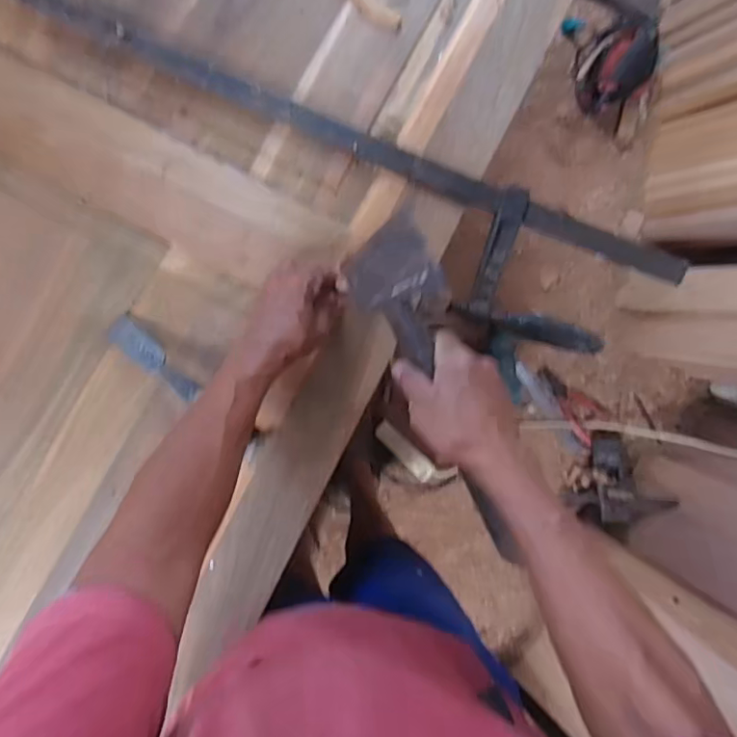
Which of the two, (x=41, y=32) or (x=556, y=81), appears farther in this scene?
(x=556, y=81)

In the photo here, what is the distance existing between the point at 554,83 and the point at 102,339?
1.30 metres

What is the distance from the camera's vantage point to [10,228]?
1.922ft

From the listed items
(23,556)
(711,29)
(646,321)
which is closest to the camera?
(23,556)

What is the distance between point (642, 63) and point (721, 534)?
42.32 inches

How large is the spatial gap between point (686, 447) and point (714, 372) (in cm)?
24.6

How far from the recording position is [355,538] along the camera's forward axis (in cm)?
111.3

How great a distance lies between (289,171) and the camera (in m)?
0.65

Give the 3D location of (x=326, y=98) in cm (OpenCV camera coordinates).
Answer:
(-5.6, -34.0, 65.4)

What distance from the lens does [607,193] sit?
1414 millimetres

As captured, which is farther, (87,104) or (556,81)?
(556,81)

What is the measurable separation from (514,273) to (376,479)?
2.032ft

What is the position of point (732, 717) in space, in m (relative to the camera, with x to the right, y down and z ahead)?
(0.520, 0.502, 0.950)

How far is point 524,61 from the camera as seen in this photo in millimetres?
683

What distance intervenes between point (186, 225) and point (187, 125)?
5.20 inches

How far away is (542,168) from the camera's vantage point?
132.8 cm

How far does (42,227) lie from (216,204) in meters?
0.21

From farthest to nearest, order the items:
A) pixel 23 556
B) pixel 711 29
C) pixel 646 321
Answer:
pixel 646 321 > pixel 711 29 > pixel 23 556

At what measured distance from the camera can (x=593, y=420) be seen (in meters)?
1.40

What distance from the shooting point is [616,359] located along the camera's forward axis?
143.4 cm

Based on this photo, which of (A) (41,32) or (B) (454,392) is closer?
(B) (454,392)

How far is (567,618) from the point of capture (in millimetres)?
436

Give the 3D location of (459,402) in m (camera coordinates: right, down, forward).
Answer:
(0.071, 0.025, 0.482)
